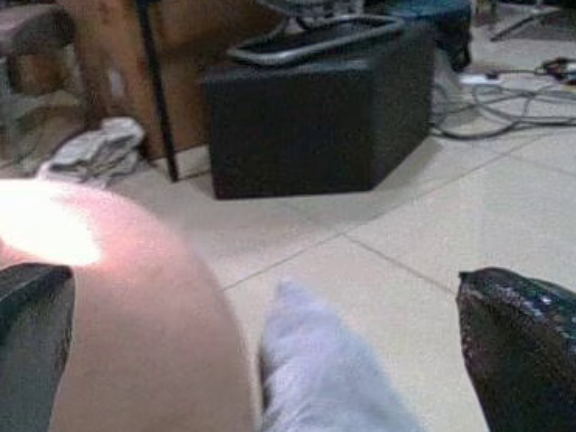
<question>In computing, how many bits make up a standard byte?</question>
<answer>A standard byte is made up of eight bits.</answer>
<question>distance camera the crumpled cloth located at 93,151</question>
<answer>150.1 cm</answer>
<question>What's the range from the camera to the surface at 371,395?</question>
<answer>44.8 cm</answer>
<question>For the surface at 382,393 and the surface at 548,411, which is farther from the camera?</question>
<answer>The surface at 382,393</answer>
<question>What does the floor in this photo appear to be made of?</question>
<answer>Pale tiles</answer>
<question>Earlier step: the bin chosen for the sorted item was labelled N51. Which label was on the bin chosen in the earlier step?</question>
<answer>N51</answer>
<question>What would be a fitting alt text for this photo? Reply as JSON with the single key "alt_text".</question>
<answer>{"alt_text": "View between two dark gripper fingers of a tiled floor with a black box, cables and crumpled cloth in a cluttered room"}</answer>
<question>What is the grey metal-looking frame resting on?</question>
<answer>The grey frame is resting on top of the black box.</answer>
